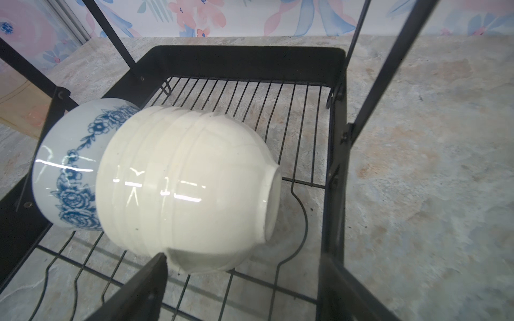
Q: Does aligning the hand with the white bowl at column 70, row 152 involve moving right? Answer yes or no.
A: no
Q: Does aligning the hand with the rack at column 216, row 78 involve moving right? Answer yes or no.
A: no
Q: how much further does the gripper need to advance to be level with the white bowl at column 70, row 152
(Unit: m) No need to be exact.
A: approximately 0.05 meters
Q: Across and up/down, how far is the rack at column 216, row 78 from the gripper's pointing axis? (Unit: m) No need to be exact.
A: left 0.04 meters, then up 0.07 meters
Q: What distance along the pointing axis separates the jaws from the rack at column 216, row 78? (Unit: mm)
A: approximately 266 millimeters
